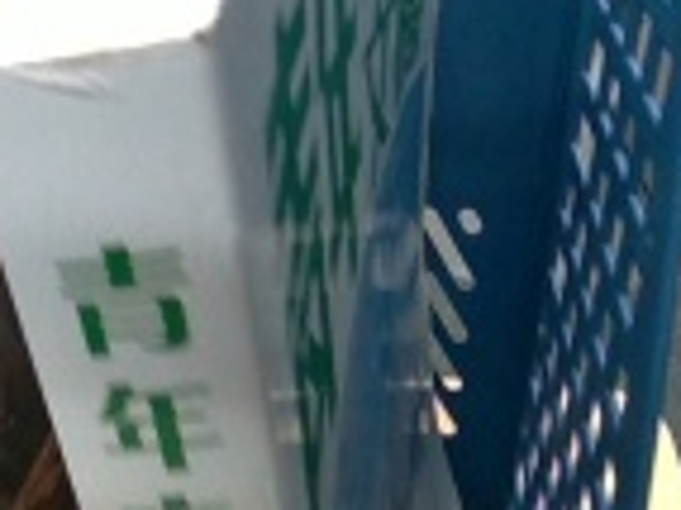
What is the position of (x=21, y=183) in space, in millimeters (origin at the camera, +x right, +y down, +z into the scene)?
(-18, -4, 57)

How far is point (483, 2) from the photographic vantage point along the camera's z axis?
0.853ft

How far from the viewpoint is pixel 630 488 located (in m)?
0.191

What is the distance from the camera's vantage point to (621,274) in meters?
0.206

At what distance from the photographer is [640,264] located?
193 mm

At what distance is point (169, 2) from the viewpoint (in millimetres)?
55

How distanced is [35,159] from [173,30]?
1.1 cm

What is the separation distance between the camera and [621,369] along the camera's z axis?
0.663 feet

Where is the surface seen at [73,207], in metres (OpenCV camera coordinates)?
(-0.016, -0.003, 0.061)

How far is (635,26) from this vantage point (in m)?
0.208

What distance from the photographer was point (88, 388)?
0.233ft

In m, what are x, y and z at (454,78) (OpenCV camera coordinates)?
(0.028, -0.045, 0.271)

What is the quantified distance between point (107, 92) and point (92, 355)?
22 mm

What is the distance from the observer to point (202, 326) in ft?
0.236
